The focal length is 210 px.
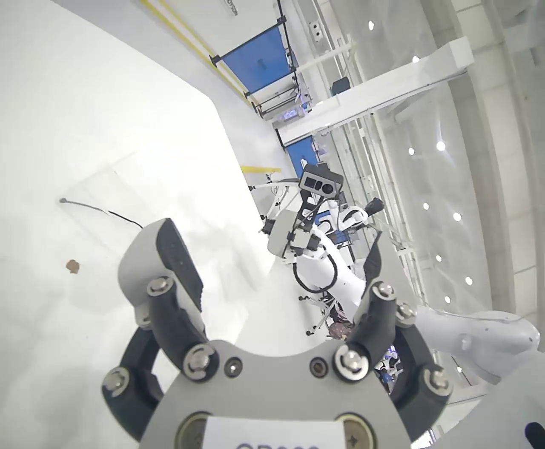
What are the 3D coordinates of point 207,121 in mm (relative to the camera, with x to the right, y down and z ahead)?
(-205, -304, 589)

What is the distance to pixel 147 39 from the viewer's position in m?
1.577

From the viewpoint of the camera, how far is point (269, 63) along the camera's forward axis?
3.539 metres

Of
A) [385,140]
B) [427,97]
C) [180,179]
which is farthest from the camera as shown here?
[385,140]

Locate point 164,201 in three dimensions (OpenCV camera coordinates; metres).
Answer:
(-0.186, -0.039, 0.328)

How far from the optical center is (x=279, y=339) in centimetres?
214.0

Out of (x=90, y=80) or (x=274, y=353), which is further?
(x=274, y=353)

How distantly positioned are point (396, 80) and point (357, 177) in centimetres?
258.7

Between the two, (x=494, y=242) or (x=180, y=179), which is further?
(x=494, y=242)

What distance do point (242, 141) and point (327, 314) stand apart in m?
2.971

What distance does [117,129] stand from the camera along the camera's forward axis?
0.281 meters

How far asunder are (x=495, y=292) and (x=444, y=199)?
2156 mm

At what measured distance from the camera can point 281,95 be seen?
483.5 centimetres

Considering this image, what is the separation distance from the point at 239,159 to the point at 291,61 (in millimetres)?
2500

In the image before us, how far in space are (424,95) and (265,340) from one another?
203.24 inches

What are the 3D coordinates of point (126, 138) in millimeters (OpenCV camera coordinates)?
(-225, -128, 292)

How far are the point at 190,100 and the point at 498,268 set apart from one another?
5558mm

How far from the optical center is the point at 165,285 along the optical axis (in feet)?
0.245

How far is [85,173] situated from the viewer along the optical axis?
0.222 m

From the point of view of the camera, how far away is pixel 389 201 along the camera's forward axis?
5555 millimetres

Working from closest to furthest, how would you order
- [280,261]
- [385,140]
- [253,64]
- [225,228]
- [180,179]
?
[180,179], [225,228], [280,261], [253,64], [385,140]

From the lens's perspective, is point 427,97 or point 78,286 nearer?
point 78,286

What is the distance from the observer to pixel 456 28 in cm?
264.4
